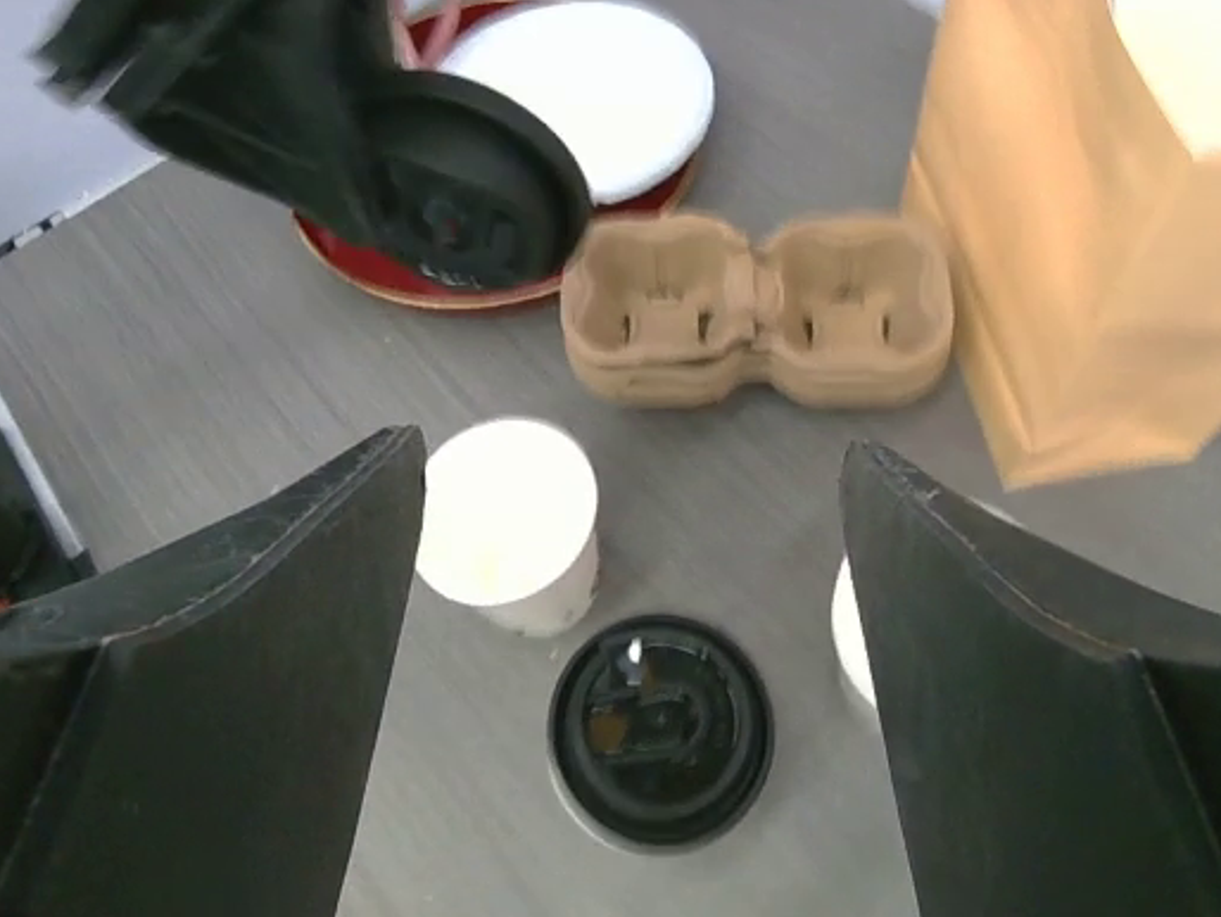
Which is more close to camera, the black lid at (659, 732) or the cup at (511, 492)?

black lid

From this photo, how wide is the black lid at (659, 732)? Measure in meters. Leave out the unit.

0.085

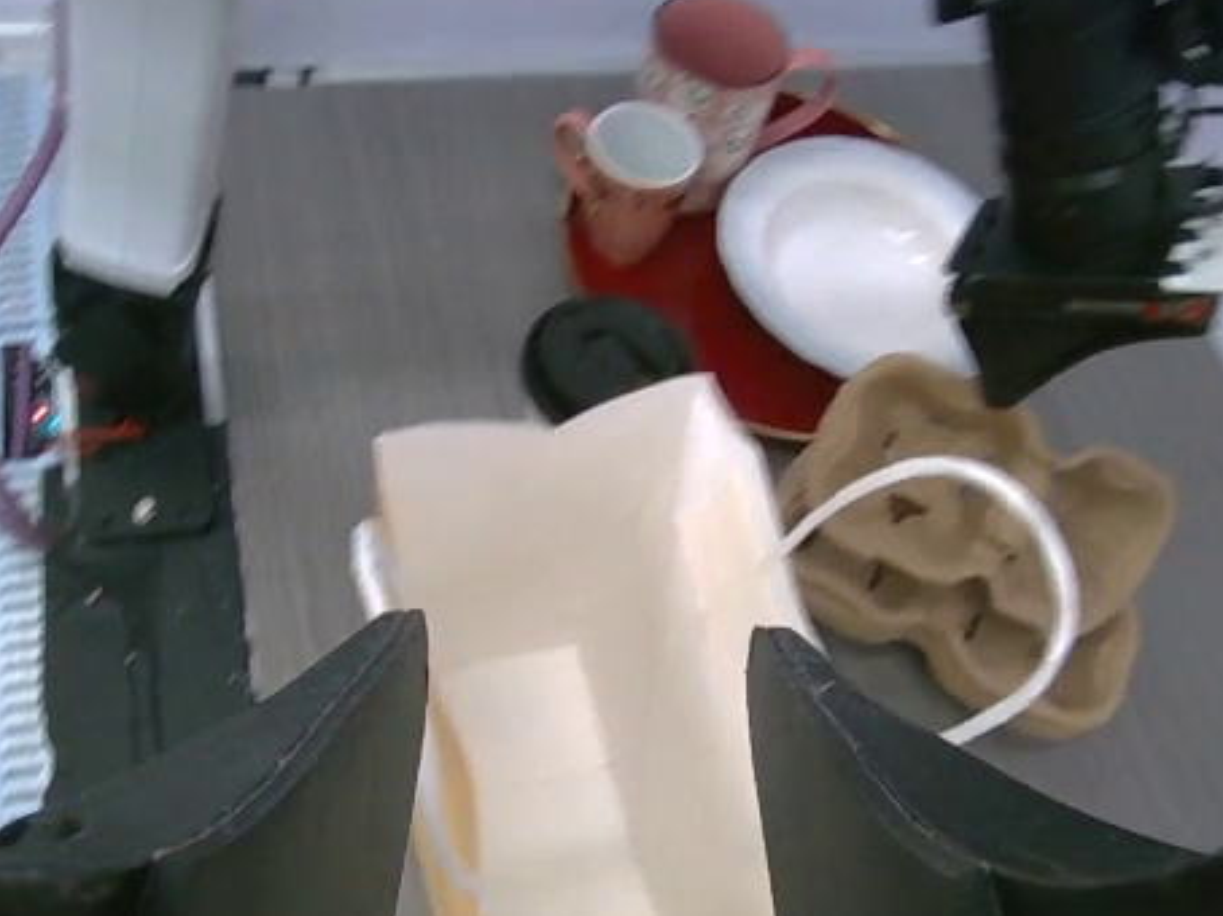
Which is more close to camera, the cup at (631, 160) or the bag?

bag

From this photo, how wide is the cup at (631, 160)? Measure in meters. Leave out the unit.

0.081

